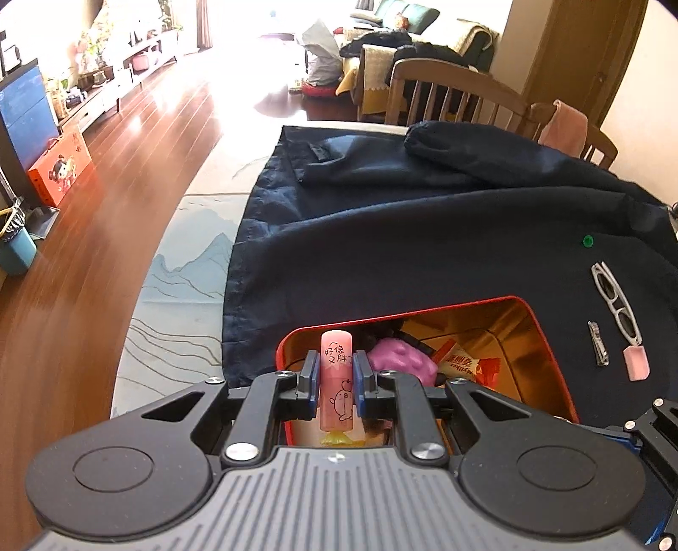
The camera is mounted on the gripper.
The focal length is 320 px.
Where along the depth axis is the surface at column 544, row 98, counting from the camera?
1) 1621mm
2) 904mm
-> 1
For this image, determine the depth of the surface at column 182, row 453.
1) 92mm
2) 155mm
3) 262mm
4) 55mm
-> 4
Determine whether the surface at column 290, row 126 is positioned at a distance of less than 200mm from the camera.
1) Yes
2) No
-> 2
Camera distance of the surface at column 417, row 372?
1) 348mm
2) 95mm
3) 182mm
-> 3
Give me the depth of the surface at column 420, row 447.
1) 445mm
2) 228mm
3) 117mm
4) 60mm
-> 4
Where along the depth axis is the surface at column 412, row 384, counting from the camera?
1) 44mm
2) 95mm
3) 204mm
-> 2
